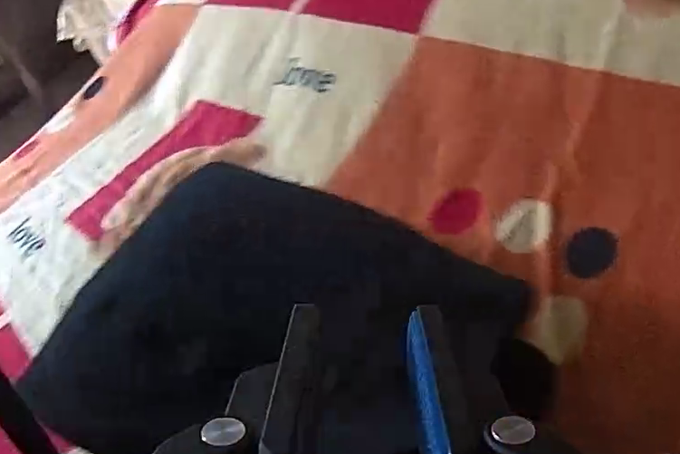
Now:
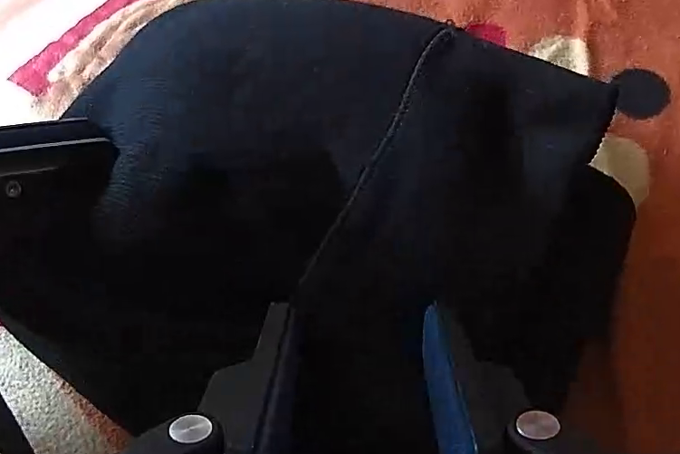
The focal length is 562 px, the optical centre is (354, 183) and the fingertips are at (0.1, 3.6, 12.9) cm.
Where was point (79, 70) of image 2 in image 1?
[129, 220]
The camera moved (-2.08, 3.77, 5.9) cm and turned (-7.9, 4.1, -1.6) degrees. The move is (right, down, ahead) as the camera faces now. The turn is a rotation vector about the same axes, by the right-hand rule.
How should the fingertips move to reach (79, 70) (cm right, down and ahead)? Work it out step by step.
Same point in image 1: (129, 220)
Lens distortion: too large to triangulate
Depth by eye ≈ 29.4 cm
Right of the camera ≈ -16.1 cm
Down from the camera ≈ -6.6 cm
Offset = (right, down, depth) - fingertips = (-16.1, -6.6, 29.4) - (0.1, 3.6, 12.9) = (-16.2, -10.2, 16.5) cm
Between the fingers? no
